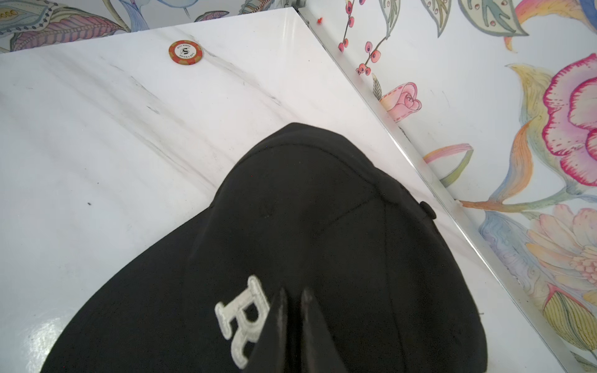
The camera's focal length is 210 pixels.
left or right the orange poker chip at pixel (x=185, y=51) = left
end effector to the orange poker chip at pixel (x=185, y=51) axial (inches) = 10.0
